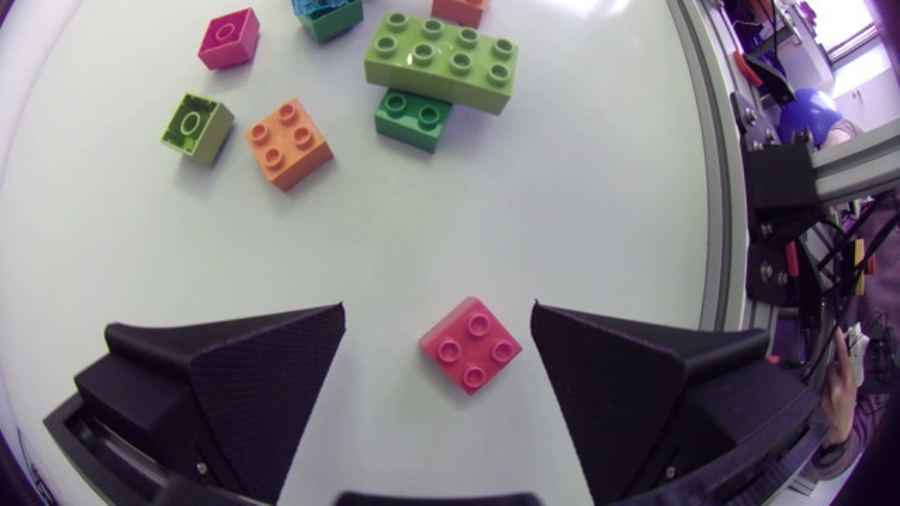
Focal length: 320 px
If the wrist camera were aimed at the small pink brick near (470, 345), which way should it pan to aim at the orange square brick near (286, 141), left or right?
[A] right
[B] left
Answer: B
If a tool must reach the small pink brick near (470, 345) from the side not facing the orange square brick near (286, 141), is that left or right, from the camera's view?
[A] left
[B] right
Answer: B
